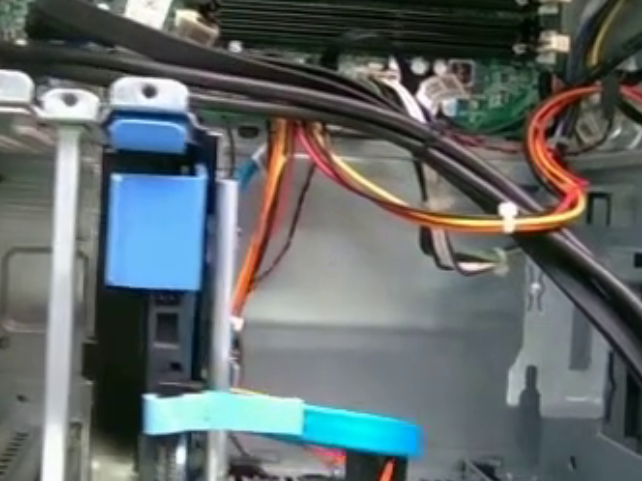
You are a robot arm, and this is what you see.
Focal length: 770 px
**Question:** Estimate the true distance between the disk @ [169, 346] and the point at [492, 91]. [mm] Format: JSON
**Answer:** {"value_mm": 211}

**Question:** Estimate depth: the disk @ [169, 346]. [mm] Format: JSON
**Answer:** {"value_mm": 180}

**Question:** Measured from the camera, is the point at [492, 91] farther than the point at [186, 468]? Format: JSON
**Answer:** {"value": true}

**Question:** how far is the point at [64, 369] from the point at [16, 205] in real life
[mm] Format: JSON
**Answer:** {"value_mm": 164}

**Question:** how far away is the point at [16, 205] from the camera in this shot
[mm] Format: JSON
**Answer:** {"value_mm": 314}

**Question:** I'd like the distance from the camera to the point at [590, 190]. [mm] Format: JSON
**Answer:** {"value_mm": 319}

